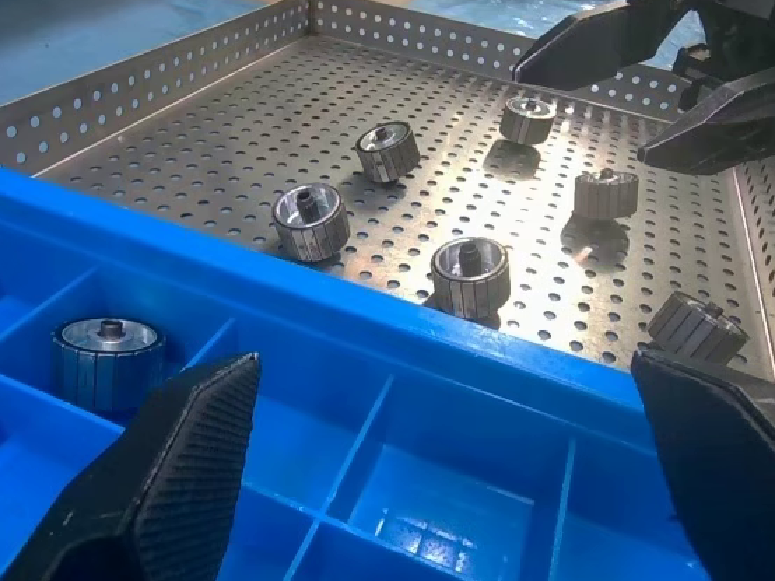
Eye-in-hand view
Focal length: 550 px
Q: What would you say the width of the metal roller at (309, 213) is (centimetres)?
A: My estimate is 3.5 cm.
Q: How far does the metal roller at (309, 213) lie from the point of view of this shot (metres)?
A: Roughly 0.287 m from the viewpoint.
